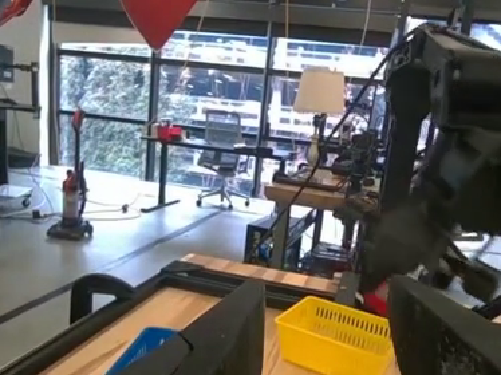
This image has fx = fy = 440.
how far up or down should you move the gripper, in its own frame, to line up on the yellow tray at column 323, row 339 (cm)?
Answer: down by 26.7
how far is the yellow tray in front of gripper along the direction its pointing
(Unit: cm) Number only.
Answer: 35.6
